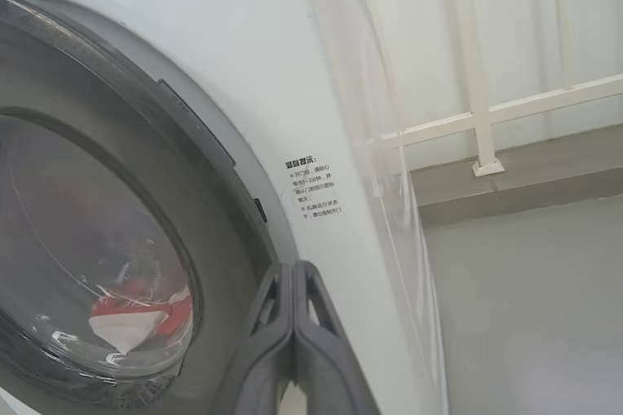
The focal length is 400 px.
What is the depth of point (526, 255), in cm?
77.4
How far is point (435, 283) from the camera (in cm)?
78.9
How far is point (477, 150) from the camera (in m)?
0.935
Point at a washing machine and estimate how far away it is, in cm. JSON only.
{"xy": [75, 91], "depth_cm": 23.8}
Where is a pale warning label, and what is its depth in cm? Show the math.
Pixel: (311, 178)
Edge pixels: (306, 156), (321, 217)
Apparent span = sqrt((321 - 306)**2 + (217 - 156)**2) = 63 px
Real span ~ 4.4 cm
Depth = focal length * real span / apparent span = 400 * 4.4 / 63 = 27.9 cm
